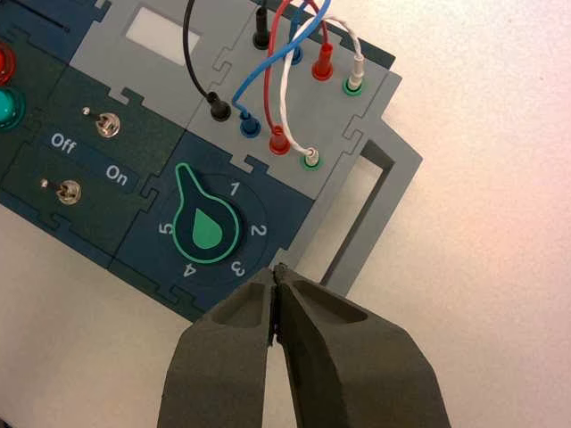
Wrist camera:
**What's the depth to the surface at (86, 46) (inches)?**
10.1

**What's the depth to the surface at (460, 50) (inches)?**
13.5

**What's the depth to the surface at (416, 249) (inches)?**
13.2

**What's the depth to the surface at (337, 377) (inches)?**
2.8

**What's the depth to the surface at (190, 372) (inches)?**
2.7

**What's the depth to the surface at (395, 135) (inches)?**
9.9

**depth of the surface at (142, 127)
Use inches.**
9.9

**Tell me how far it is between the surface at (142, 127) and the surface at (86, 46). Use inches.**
2.9

